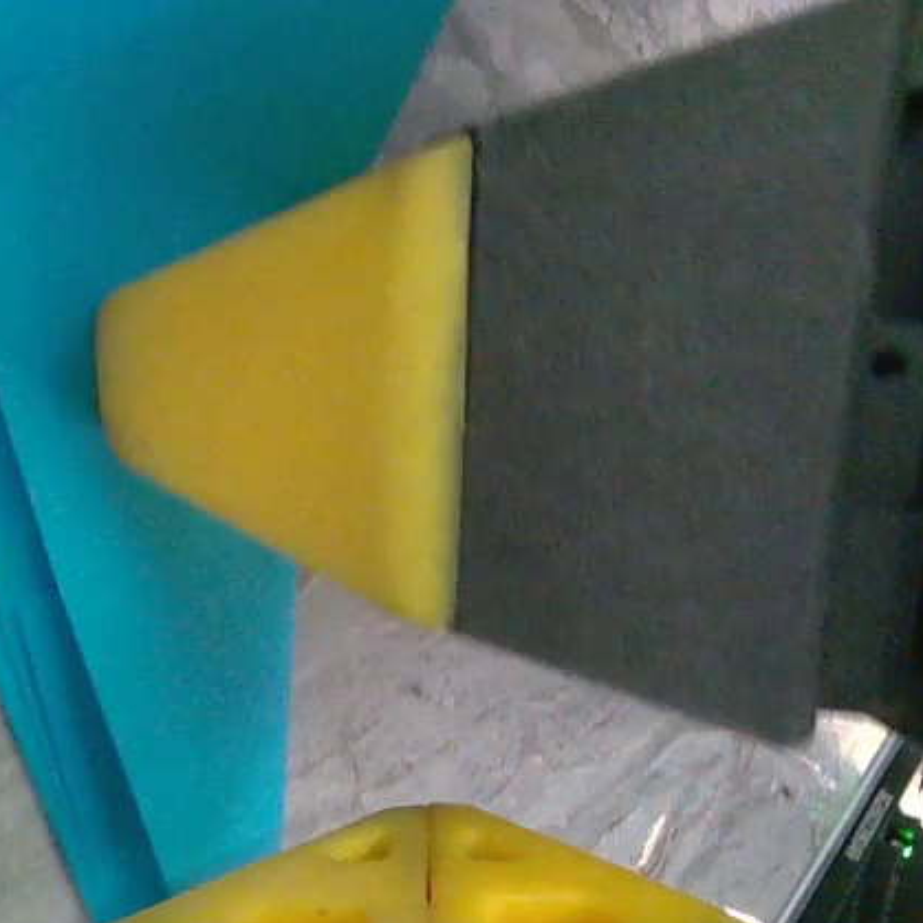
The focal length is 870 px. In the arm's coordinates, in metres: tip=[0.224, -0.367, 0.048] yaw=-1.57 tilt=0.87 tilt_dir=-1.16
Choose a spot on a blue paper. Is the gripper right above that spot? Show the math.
Blue paper: at (227, 111)
Where the gripper would land: (246, 772)
Error right in the image ≈ -0.001 m
Error up in the image ≈ 0.083 m
Image right, in the arm's axes = (cos(yaw), sin(yaw)) = (cos(-1.57), sin(-1.57)) = (0.001, -1.000)
Image up, in the arm's axes = (-sin(yaw), cos(yaw)) = (1.000, 0.001)
Move = error right × image right + error up × image up = -0.001 × (0.001, -1.000) + 0.083 × (1.000, 0.001) = (0.083, 0.001) m
Target = tip + move = (0.224, -0.367) + (0.083, 0.001) = (0.307, -0.366) m
Length of the move = √(0.083² + 0.001²) = 0.083 m
Lined up (within 0.02 m)? 0.083 ≥ 0.02, so no
